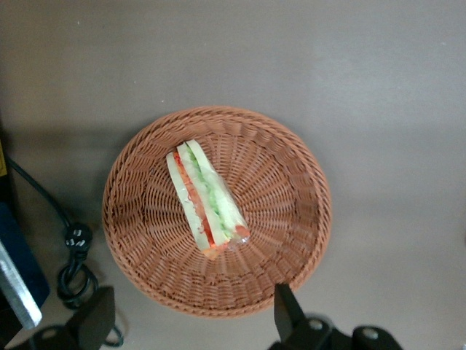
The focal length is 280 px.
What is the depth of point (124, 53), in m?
0.358
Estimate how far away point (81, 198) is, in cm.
40.1
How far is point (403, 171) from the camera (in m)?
0.403
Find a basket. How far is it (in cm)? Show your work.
Location: (145, 269)
Edges: (103, 212), (330, 212)
Span in pixels = 330 - 103 = 227 px
Physical span ≈ 28.9 cm
Distance = focal length × physical span / span in pixels = 280 × 28.9 / 227 = 35.6 cm
